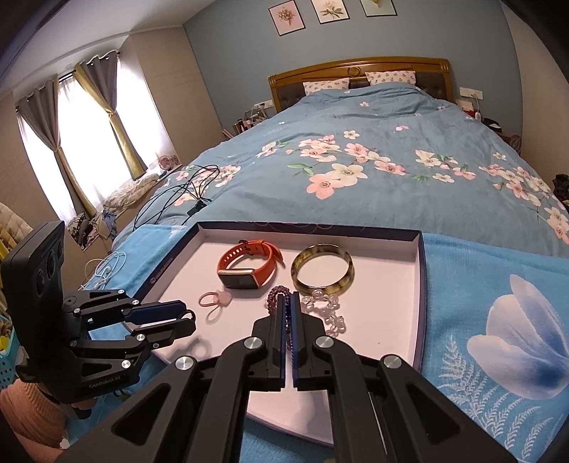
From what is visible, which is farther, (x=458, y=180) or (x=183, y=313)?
(x=458, y=180)

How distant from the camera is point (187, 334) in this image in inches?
6.37

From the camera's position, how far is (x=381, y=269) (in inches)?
7.77

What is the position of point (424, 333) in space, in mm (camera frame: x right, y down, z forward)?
(90, 56, 113)

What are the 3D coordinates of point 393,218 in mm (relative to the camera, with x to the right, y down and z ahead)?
(187, -48, 345)

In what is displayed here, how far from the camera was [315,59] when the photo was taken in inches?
59.98

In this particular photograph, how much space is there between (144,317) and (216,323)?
7.3 cm

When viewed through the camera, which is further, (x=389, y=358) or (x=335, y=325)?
(x=335, y=325)

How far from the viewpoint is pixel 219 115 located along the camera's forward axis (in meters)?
2.452

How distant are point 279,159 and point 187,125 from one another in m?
2.260

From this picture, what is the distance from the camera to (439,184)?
1.291 ft

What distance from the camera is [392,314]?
0.527 ft

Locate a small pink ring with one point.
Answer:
[213, 299]

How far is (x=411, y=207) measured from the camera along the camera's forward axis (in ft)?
1.131

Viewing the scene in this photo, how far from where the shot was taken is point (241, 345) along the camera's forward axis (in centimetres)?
7.6

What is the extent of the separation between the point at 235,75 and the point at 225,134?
840mm

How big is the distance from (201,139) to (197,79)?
871 mm

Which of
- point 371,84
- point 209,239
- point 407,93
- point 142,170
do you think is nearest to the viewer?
point 209,239
